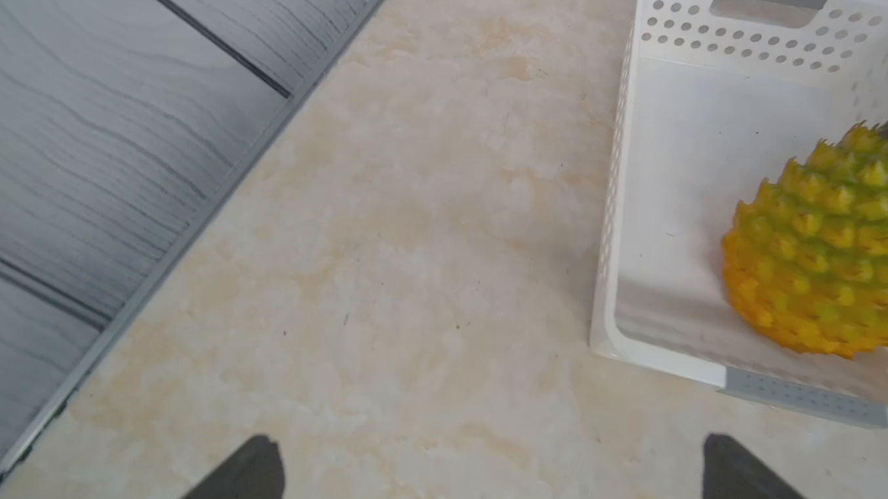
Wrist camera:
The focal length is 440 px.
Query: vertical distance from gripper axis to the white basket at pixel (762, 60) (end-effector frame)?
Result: 0.7 inches up
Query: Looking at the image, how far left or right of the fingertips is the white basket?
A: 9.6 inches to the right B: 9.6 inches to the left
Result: A
